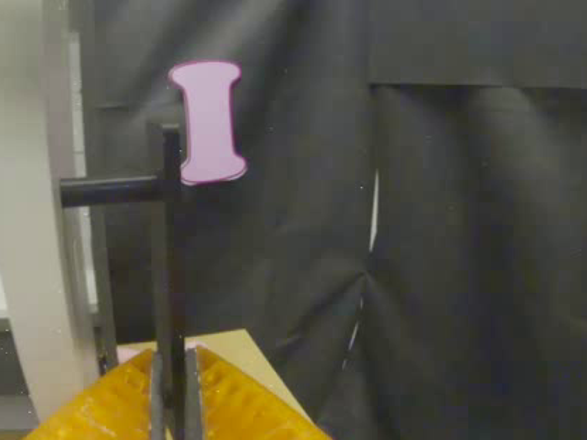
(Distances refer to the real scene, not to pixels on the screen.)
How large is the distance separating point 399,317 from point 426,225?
27.6 centimetres

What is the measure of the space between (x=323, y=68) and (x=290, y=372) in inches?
35.80

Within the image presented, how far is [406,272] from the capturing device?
1.089 metres

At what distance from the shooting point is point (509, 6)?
695 millimetres

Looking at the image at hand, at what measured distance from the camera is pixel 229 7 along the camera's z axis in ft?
2.927

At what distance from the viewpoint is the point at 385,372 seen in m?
1.153

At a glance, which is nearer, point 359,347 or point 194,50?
point 194,50

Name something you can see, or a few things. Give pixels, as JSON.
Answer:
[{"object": "door", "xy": [24, 84]}]

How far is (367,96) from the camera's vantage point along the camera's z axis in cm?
105.8

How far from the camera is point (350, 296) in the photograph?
120.1cm

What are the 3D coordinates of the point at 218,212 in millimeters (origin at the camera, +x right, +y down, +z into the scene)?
(-167, -18, 1013)

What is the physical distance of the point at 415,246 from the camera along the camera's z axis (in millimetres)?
1056

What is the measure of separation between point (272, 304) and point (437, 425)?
57.4cm

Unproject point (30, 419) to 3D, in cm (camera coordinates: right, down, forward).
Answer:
(-34.3, 34.4, 51.3)

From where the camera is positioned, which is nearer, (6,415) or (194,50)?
(6,415)

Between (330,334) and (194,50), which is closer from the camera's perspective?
(194,50)

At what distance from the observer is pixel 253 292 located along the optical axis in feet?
3.619

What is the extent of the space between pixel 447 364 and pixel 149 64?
3.324 feet
